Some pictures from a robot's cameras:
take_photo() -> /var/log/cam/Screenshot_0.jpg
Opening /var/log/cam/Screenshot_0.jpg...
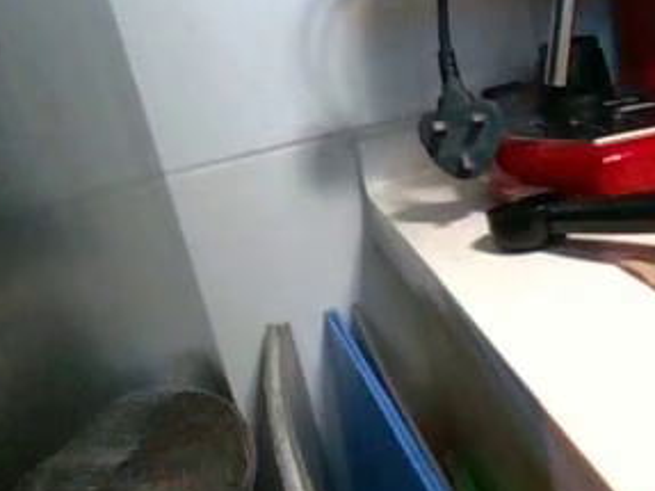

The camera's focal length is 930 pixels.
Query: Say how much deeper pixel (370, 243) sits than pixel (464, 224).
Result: 15.4 cm.
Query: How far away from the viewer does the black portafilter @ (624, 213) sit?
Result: 40.0 cm.
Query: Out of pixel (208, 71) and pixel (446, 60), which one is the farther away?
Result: Pixel (208, 71).
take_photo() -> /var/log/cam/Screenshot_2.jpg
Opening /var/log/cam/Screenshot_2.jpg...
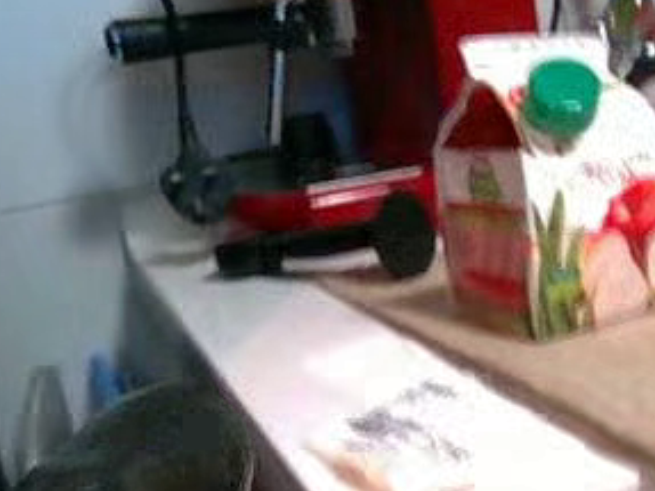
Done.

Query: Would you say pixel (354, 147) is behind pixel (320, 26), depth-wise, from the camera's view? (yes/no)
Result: Yes.
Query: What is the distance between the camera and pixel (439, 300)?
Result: 41.1 cm.
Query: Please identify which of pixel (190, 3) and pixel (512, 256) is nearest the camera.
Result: Pixel (512, 256).
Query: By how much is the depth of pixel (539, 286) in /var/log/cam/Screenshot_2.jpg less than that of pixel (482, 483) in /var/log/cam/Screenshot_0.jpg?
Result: 5.9 cm.
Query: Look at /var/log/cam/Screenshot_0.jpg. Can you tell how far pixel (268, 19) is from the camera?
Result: 63.2 cm.
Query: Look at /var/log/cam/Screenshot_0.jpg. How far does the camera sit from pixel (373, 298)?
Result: 67.8 cm.
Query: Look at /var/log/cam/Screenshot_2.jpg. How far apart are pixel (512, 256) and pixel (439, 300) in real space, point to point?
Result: 7.8 cm.
